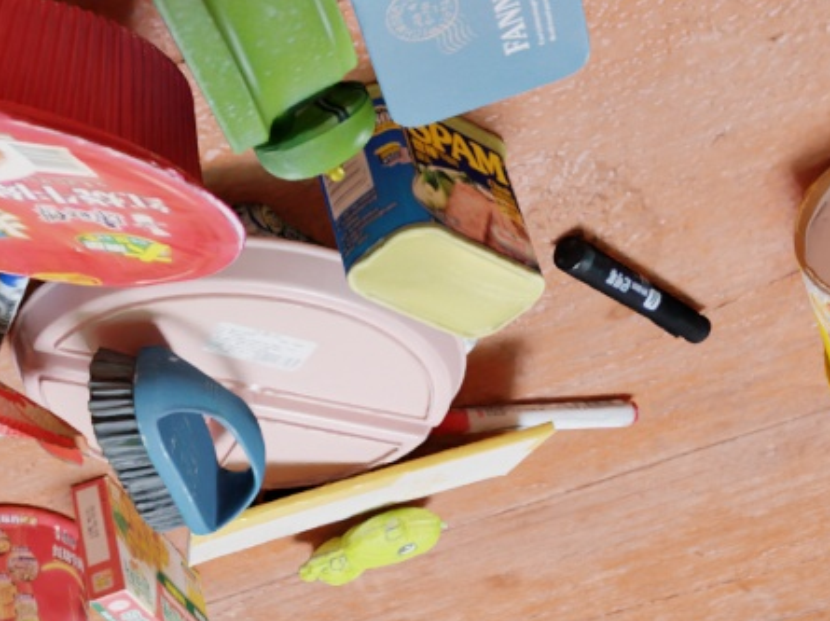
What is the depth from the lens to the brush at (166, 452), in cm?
83.0
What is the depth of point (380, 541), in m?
1.06
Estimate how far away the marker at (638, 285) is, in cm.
91.4
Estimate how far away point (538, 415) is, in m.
0.99
